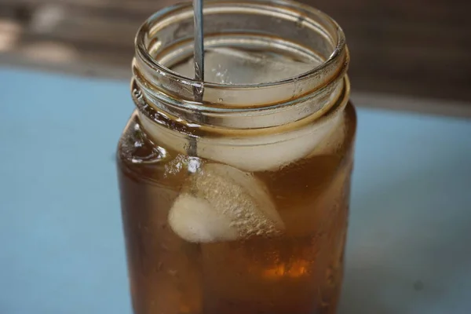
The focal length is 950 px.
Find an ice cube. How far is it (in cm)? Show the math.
Pixel: (257, 146)
Opposite edges: (155, 141), (341, 143)
Apparent span = sqrt((341 - 155)^2 + (143 - 141)^2) = 186 px
Actual span ≈ 5.7 cm
Depth = focal length * actual span / apparent span = 950 * 5.7 / 186 = 29.1 cm
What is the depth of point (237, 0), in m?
0.337
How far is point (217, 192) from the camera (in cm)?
29.3
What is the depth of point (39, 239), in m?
0.388
